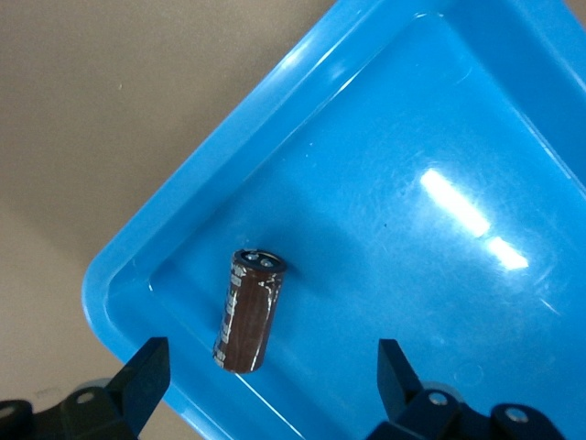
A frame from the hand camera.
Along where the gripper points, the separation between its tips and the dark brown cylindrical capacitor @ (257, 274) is 0.5in.
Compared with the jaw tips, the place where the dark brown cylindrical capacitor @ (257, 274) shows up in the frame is higher.
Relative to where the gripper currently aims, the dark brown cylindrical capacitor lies 0.3in to the left and 1.4in up.
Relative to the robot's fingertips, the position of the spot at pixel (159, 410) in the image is lower.
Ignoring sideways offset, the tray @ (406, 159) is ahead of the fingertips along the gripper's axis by 1.0in.
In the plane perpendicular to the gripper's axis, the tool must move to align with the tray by 2.6in to the right and 3.7in up.
